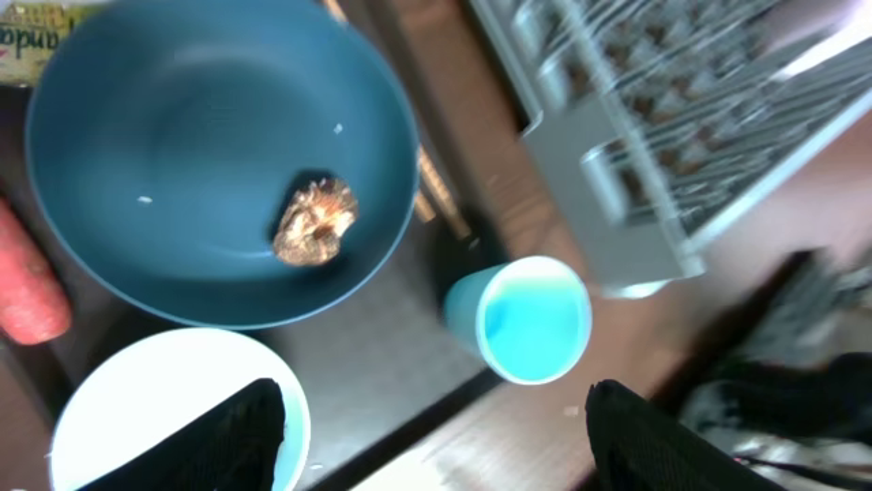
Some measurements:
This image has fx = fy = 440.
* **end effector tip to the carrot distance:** 24.7 cm
